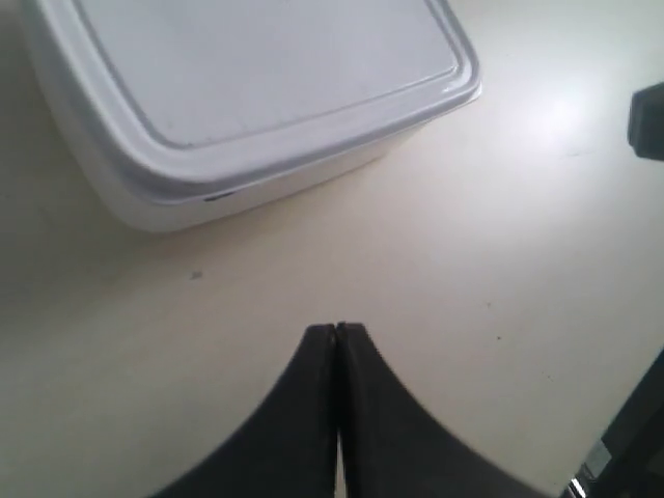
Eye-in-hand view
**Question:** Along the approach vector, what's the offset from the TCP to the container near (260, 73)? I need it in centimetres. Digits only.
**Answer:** 6.6

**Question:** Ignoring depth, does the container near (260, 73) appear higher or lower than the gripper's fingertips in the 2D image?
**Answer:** higher

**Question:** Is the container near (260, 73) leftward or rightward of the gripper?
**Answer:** left

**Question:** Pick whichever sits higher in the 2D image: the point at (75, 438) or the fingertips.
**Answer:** the fingertips

